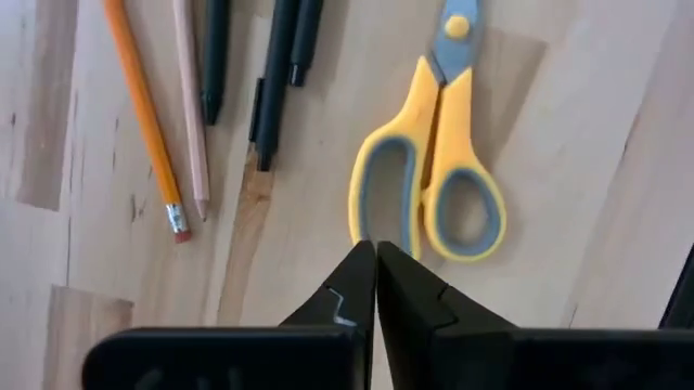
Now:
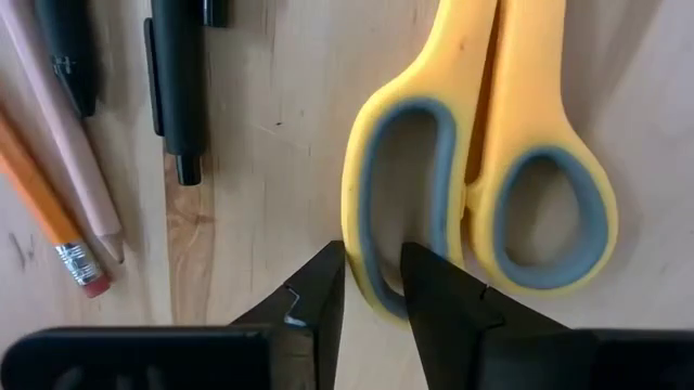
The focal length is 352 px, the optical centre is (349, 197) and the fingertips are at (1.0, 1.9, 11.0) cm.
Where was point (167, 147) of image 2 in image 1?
[254, 148]
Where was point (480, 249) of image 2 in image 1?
[429, 229]
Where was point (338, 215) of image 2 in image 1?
[347, 203]
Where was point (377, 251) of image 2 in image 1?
[366, 229]
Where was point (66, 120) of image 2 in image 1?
[198, 126]
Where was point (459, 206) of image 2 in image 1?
[417, 201]
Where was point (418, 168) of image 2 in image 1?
[395, 178]
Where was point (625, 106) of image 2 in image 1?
[509, 151]
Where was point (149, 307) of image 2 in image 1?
[212, 257]
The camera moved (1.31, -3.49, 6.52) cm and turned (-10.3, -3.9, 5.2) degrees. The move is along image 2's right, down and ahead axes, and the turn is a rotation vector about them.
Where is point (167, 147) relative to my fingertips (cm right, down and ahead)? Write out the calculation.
Same point in image 1: (254, 148)
Lens distortion: small
With the camera's turn undone = (254, 148) rotated by (10.3, 3.9, -5.2) degrees = (269, 91)
Disparity in x = 269 - 167 = 102 px
Pixels from centre = 269 - 349 = -80 px
Depth = (focal length * move right - pixels from centre * move ahead) / disparity = (352 * 1.31 - (-80) * 6.52) / 102 = (461.12 - (-521.6)) / 102 = 982.72 / 102 = 9.6 cm
Right of the camera = (x - centre x) * depth / focal length = (167 - 349) * 9.6 / 352 = -5.0 cm
Down from the camera = (y - centre y) * depth / focal length = (147 - 197) * 9.6 / 352 = -1.4 cm
Offset = (right, down, depth) - fingertips = (-5.0, -1.4, 9.6) - (1.0, 1.9, 11.0) = (-6.0, -3.3, -1.4) cm
If I closed now, would that point be between the fingertips? no
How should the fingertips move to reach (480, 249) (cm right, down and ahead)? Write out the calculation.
Same point in image 1: (429, 229)
Lens distortion: small
With the camera's turn undone = (429, 229) rotated by (10.3, 3.9, -5.2) degrees = (455, 157)
Disparity in y = 157 - 249 = -92 px
Pixels from centre = 157 - 197 = -40 px
Depth = (focal length * move down - pixels from centre * move ahead) / disparity = (352 * (-3.49) - (-40) * 6.52) / (-92) = (-1228.48 - (-260.8)) / (-92) = -967.68 / (-92) = 10.5 cm
Right of the camera = (x - centre x) * depth / focal length = (480 - 349) * 10.5 / 352 = 3.9 cm
Down from the camera = (y - centre y) * depth / focal length = (249 - 197) * 10.5 / 352 = 1.6 cm
Offset = (right, down, depth) - fingertips = (3.9, 1.6, 10.5) - (1.0, 1.9, 11.0) = (2.9, -0.3, -0.5) cm
If I closed now, would that point be between the fingertips? maybe
